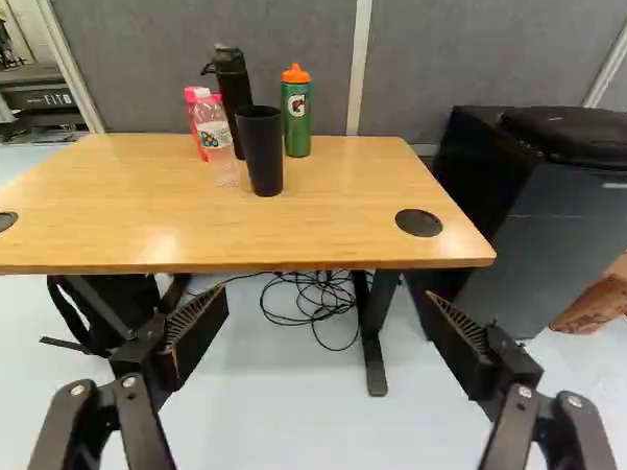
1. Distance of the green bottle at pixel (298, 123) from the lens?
0.669 metres.
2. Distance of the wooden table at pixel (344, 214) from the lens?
0.515 metres.
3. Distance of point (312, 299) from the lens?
1.143 metres.
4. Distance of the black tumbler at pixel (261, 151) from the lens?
0.493 metres.
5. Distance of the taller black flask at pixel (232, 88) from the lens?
0.595 metres.
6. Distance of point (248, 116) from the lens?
0.513 metres.
